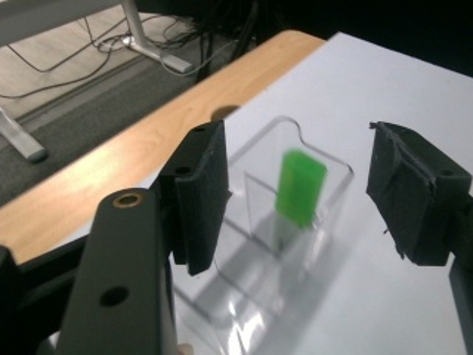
Find the true width of the item at (300, 185).
Answer:
1 inch.
From where this photo was taken, how far away is the item at (300, 185)?
Answer:
7 inches.
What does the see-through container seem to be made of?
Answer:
It seems to be made of clear plastic.
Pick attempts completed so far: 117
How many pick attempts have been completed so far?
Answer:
117 pick attempts have been completed so far.
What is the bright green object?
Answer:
A small rectangular block
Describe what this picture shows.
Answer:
A black gripper is open around a clear divided container with a green block in it, on a white surface with a wooden edge, and there are cables on the floor behind.
